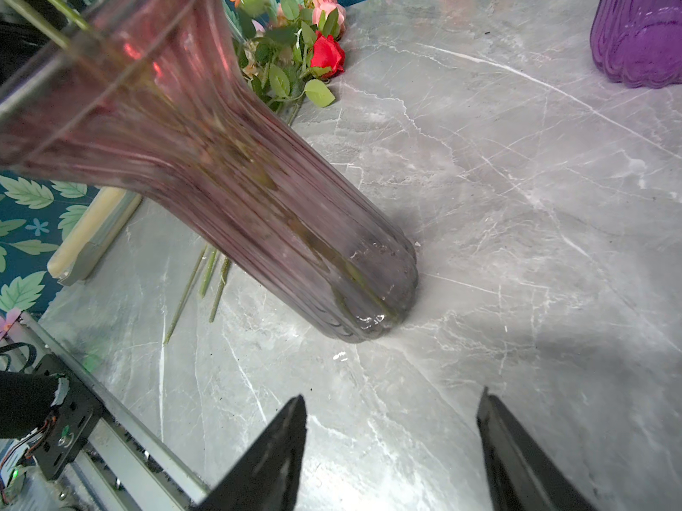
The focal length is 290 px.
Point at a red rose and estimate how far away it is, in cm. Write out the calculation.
Location: (327, 52)
Edges: (313, 53), (344, 59)
Span in pixels = sqrt((344 - 313)**2 + (59 - 53)**2) = 32 px
Physical span ~ 4.7 cm
Distance = focal length * physical span / span in pixels = 290 * 4.7 / 32 = 42.6 cm
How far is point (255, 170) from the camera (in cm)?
12.3
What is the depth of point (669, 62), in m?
0.22
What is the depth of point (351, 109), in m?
0.40
